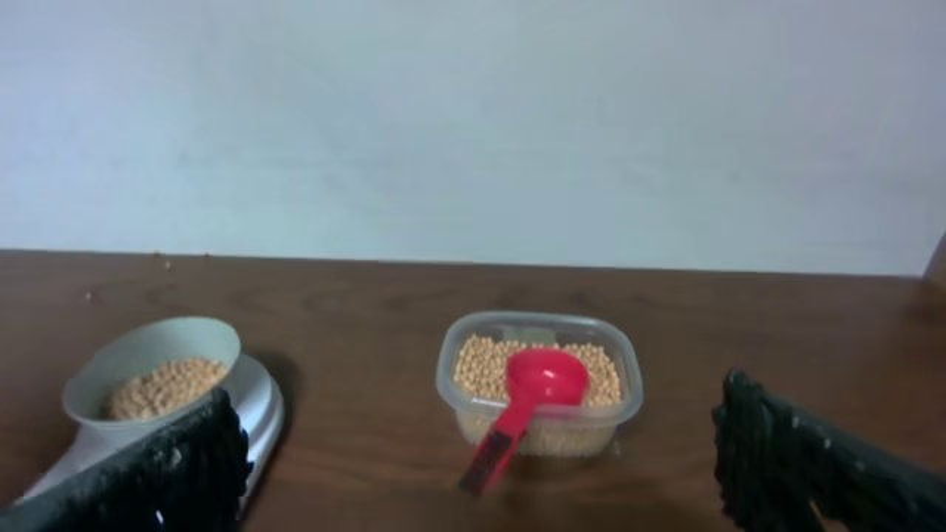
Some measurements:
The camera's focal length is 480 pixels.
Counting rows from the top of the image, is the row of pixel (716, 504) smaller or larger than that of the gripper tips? Larger
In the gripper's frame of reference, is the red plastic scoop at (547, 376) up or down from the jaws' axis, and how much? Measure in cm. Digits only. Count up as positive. -16.8
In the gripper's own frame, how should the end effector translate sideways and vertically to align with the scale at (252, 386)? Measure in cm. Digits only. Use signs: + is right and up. -18.7, -19.4
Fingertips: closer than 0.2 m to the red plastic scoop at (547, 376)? No
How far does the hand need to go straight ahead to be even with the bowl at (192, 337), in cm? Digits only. 27.9
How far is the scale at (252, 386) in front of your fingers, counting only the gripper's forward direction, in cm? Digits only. 25.5
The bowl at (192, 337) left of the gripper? Yes
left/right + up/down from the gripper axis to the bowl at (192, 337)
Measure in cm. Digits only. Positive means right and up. -24.3, -16.1
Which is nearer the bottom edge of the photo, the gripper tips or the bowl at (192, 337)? The gripper tips
